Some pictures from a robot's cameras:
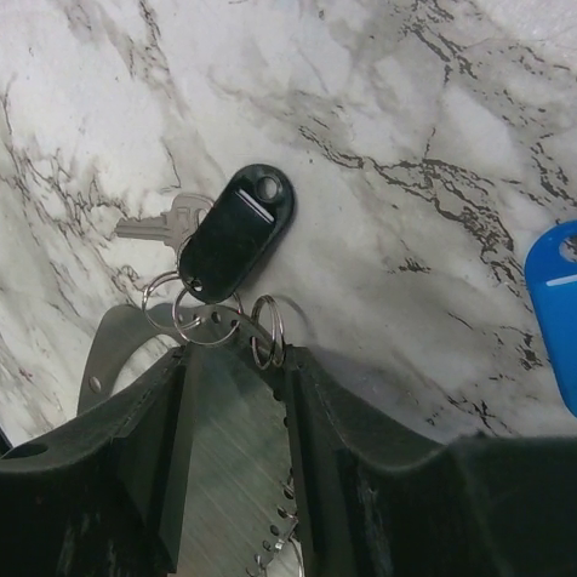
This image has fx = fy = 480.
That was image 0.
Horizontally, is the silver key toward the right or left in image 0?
left
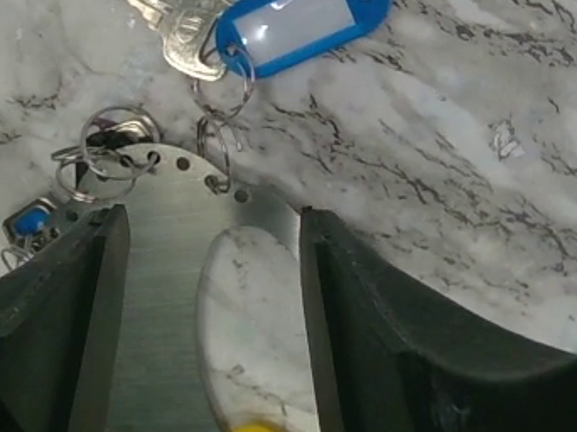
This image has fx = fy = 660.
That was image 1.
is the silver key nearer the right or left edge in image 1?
left
